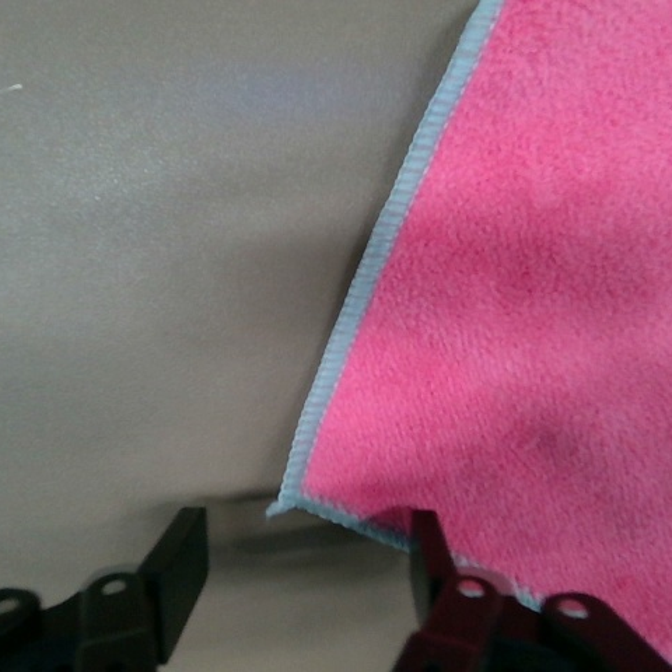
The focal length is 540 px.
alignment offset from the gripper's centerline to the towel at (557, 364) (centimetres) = 7 right, then 5 up
